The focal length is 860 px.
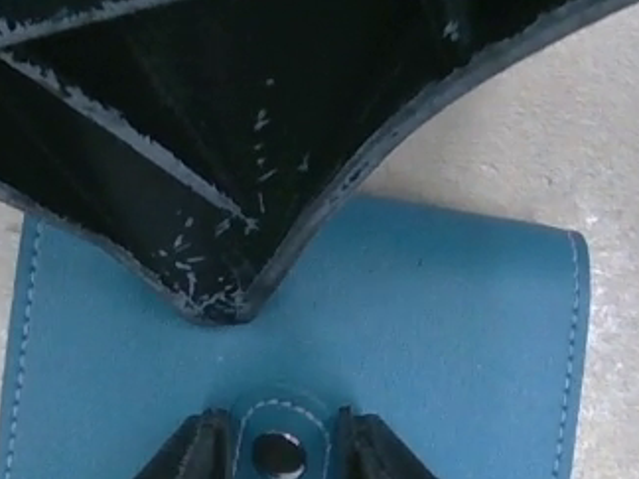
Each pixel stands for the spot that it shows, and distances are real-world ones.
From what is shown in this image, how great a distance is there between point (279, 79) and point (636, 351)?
122mm

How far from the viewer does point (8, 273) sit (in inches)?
6.87

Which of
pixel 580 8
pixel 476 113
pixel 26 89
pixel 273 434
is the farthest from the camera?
pixel 476 113

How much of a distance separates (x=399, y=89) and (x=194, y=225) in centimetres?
4.3

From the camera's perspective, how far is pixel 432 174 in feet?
0.59

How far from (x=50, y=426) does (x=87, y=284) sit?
0.086 feet

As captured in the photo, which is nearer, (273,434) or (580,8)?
(580,8)

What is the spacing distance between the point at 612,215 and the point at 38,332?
119 mm

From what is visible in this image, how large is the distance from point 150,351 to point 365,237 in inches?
1.73

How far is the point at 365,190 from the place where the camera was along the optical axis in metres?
0.18

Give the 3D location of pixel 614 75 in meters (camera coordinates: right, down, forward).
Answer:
(0.062, -0.035, 0.182)

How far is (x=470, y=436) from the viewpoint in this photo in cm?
15.6

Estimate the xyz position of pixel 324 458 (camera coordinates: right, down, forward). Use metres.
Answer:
(0.001, 0.039, 0.153)

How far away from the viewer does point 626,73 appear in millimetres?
182

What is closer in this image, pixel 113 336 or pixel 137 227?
pixel 137 227

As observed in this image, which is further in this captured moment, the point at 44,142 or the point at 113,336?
the point at 113,336

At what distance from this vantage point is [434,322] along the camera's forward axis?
156 millimetres

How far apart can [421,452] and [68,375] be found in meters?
0.07

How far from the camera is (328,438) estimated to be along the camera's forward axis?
15.2 cm

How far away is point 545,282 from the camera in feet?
0.52

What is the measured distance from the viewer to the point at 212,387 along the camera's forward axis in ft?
0.50

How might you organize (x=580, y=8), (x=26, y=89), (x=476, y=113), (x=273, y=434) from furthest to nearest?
(x=476, y=113), (x=273, y=434), (x=26, y=89), (x=580, y=8)

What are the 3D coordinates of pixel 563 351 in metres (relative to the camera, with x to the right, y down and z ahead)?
(0.045, 0.021, 0.158)
